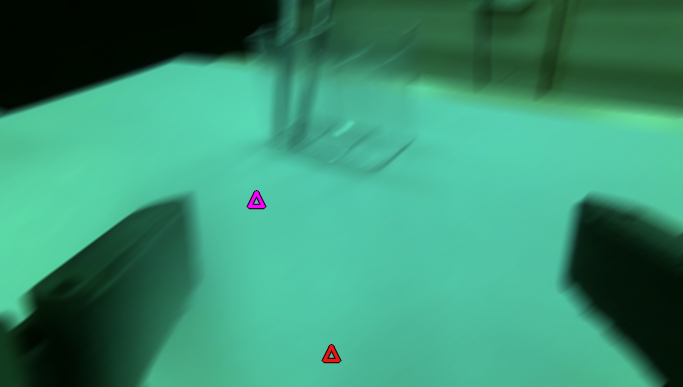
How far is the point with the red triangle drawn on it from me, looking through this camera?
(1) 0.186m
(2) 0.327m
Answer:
1
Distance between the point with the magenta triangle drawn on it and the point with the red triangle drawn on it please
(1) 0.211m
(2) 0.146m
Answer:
2
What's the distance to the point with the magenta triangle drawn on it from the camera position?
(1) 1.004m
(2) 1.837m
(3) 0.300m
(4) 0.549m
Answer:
3
